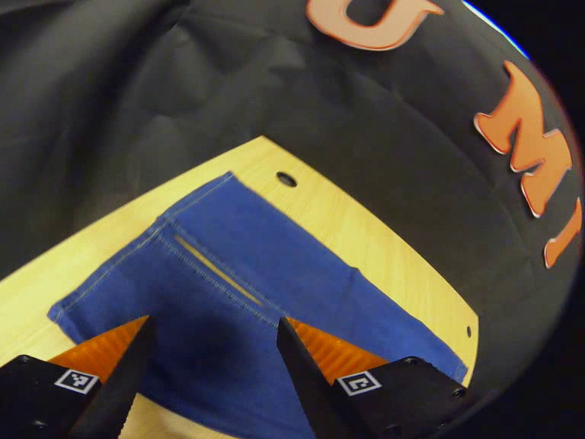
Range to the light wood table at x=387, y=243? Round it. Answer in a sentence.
That's 62 cm.

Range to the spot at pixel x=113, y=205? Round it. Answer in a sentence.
That's 69 cm.

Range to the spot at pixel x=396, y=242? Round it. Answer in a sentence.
That's 66 cm.

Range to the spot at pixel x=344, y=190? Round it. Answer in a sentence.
That's 75 cm.

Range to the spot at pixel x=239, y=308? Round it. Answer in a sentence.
That's 26 cm.

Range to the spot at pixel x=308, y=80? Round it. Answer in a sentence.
That's 56 cm.

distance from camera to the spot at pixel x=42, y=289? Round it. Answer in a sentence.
The spot at pixel x=42, y=289 sits about 13 cm away.

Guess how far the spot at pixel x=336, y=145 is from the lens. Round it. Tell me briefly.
Looks like 67 cm.

